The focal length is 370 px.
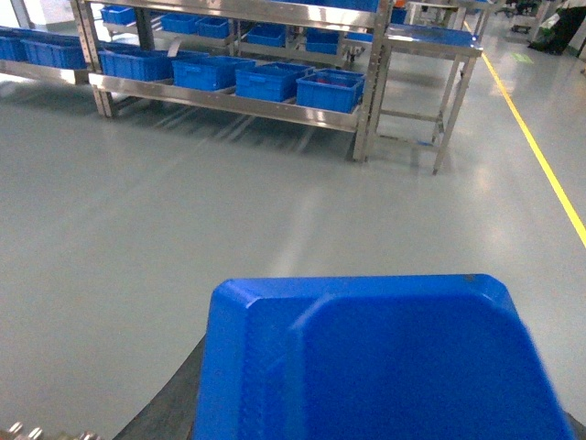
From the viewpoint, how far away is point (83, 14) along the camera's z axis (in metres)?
2.322

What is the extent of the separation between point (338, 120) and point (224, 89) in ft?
2.686

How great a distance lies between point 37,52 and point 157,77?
2.673 feet

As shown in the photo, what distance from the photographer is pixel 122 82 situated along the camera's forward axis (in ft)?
7.970

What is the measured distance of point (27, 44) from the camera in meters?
2.448

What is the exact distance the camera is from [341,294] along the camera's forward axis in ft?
0.200

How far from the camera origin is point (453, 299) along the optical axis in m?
0.062

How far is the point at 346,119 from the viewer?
2196mm

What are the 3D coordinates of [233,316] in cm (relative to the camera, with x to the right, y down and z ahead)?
(-1.4, 1.8, 7.6)

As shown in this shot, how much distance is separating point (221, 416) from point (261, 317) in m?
0.019

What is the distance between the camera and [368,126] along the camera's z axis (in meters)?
2.380

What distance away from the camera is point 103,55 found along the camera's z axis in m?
2.382

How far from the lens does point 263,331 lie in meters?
0.071

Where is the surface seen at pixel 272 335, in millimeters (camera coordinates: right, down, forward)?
(-5, 20, 71)

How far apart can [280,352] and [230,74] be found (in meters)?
2.810

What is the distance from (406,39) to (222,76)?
1.197 meters

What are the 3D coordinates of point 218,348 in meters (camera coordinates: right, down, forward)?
(-0.017, 0.025, 0.076)

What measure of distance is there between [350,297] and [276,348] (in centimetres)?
1.9
